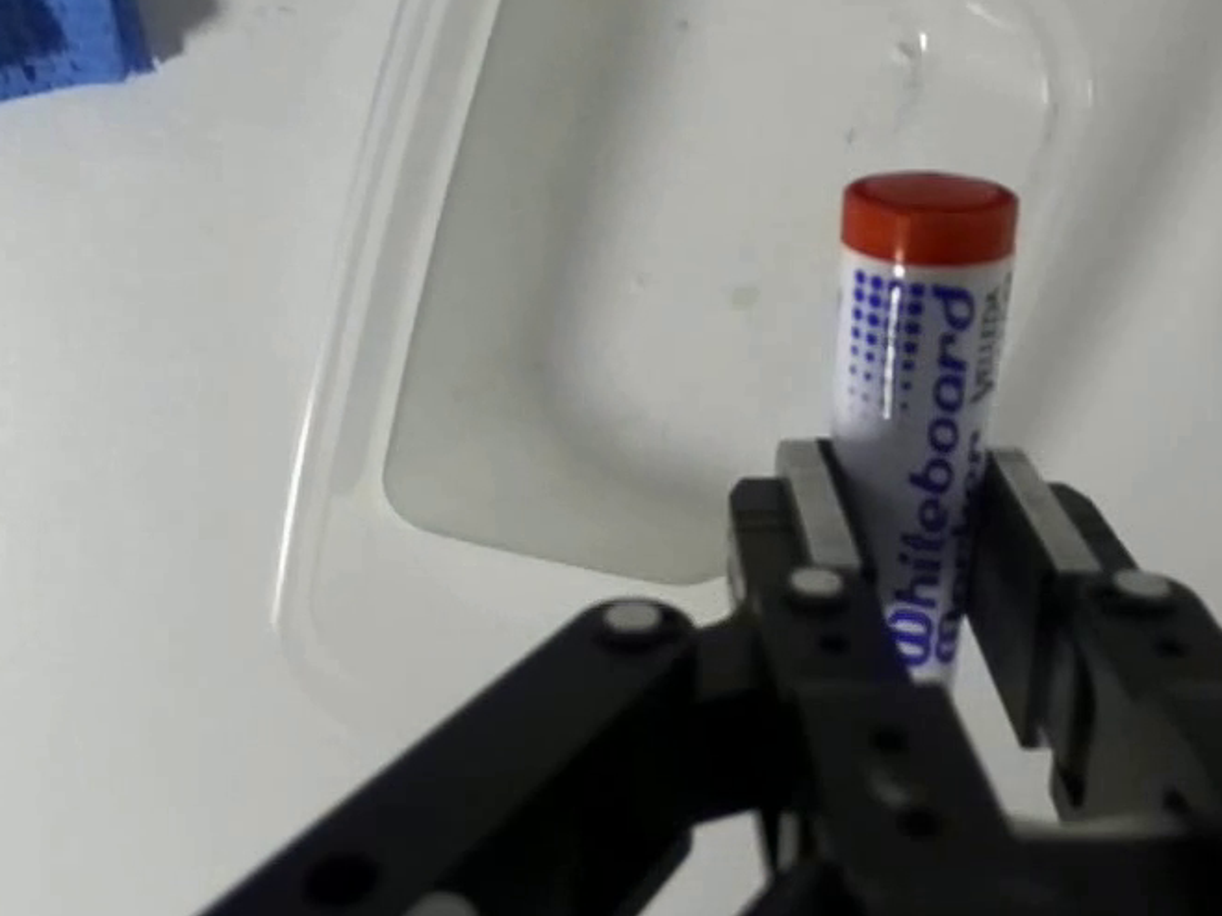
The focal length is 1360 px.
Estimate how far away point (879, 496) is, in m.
0.159
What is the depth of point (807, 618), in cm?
12.2
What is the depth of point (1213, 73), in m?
0.272
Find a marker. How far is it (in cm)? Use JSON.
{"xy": [933, 221], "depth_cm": 14.5}
